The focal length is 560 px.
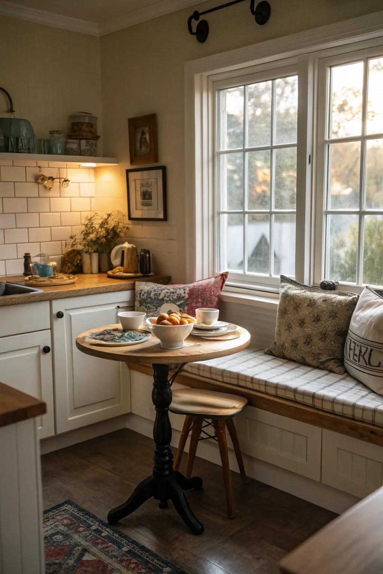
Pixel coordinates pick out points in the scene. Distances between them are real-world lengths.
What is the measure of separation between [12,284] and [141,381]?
1.00m

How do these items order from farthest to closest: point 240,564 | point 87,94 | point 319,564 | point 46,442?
point 87,94 > point 46,442 > point 240,564 > point 319,564

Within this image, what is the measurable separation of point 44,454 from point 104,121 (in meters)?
2.39

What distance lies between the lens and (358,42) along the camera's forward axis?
9.04 ft

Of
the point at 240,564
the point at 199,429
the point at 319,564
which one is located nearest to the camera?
the point at 319,564

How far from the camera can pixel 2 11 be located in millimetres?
3559

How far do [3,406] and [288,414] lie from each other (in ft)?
5.15

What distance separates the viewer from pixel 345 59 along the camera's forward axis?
9.32 feet

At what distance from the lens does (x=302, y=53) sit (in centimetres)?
296

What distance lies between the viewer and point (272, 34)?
3.00 m

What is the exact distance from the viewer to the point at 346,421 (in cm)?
239

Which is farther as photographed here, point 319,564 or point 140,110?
point 140,110

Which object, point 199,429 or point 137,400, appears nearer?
point 199,429

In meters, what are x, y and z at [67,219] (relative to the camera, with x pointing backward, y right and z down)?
(-4.04, -0.89, -0.49)

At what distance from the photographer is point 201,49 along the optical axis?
338 centimetres

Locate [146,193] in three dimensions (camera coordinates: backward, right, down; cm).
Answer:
(-387, -31, -65)

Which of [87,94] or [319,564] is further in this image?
[87,94]

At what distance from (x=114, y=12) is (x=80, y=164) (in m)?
1.03

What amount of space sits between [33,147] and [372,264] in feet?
7.41

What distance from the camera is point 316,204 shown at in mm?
3062

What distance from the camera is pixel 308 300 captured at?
2863 mm

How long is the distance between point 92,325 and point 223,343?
49.4 inches

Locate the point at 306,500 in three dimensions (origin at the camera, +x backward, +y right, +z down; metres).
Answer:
(-2.71, 0.56, 1.03)
